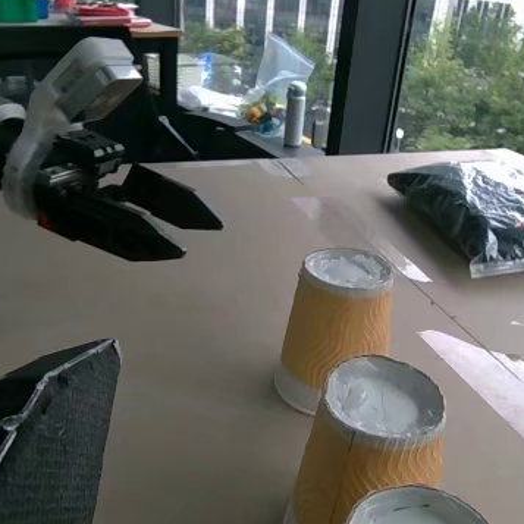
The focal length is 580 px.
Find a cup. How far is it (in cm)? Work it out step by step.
Location: (338, 320)
Edges: (289, 320), (387, 345)
Span in pixels = √((387 − 289)² + (345 − 320)²) = 101 px
True span ≈ 5.9 cm
Depth = focal length × true span ÷ span in pixels = 580 × 5.9 ÷ 101 = 33.9 cm
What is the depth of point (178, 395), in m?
0.352
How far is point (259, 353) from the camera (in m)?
0.394
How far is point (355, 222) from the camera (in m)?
0.606
